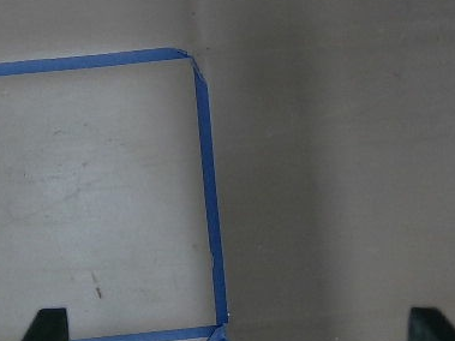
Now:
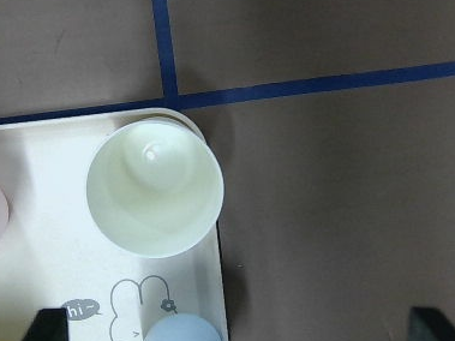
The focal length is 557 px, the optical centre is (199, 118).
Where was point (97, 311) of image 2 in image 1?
out of view
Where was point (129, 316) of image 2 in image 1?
out of view
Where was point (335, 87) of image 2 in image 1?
[39, 69]
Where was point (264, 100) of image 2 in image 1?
out of view
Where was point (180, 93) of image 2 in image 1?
out of view
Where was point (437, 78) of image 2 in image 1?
[129, 64]
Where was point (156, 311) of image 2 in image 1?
out of view
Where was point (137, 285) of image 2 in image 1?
out of view
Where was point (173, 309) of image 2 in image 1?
out of view
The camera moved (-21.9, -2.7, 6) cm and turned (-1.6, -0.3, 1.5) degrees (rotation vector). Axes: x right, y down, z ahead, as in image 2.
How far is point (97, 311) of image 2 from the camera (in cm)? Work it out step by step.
Same point in image 1: out of view, so can't triangulate
Depth ~ 40.2 cm
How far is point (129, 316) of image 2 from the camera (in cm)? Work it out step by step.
Same point in image 1: out of view, so can't triangulate
Depth ~ 40.4 cm
